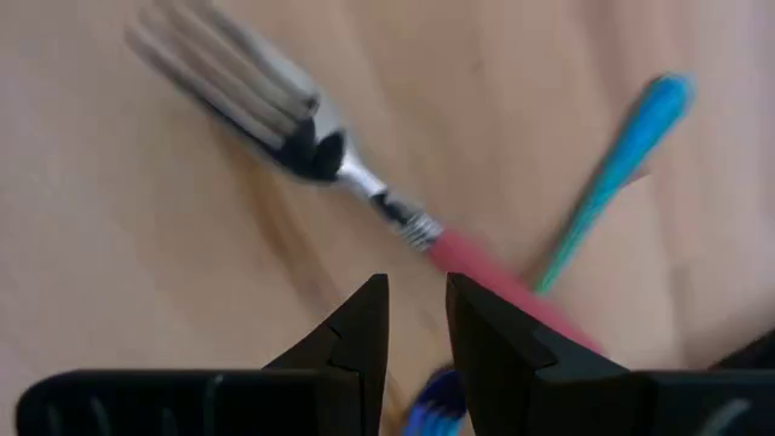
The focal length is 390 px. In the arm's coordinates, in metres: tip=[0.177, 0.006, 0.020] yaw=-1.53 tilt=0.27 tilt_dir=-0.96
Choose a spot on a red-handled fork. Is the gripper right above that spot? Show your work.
Red-handled fork: at (363, 183)
Where the gripper would land: (393, 252)
Error right in the picture ≈ -0.011 m
Error up in the picture ≈ 0.025 m
Picture right, in the arm's axes = (cos(yaw), sin(yaw)) = (cos(-1.53), sin(-1.53)) = (0.041, -0.999)
Picture up, in the arm's axes = (-sin(yaw), cos(yaw)) = (0.999, 0.041)
Move = error right * picture right + error up * picture up = -0.011 * (0.041, -0.999) + 0.025 * (0.999, 0.041) = (0.025, 0.012) m
New position = tip + move = (0.177, 0.006) + (0.025, 0.012) = (0.202, 0.018) m
Length of the move = sqrt(0.025^2 + 0.012^2) = 0.028 m
Lined up (within 0.02 m)? 0.028 >= 0.02, so no
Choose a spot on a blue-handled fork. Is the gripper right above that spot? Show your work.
Blue-handled fork: at (612, 162)
Where the gripper would land: (393, 252)
Error right in the picture ≈ 0.090 m
Error up in the picture ≈ 0.031 m
Picture right, in the arm's axes = (cos(yaw), sin(yaw)) = (cos(-1.53), sin(-1.53)) = (0.041, -0.999)
Picture up, in the arm's axes = (-sin(yaw), cos(yaw)) = (0.999, 0.041)
Move = error right * picture right + error up * picture up = 0.090 * (0.041, -0.999) + 0.031 * (0.999, 0.041) = (0.035, -0.089) m
New position = tip + move = (0.177, 0.006) + (0.035, -0.089) = (0.212, -0.083) m
Length of the move = sqrt(0.035^2 + (-0.089)^2) = 0.096 m
Lined up (within 0.02 m)? 0.096 >= 0.02, so no
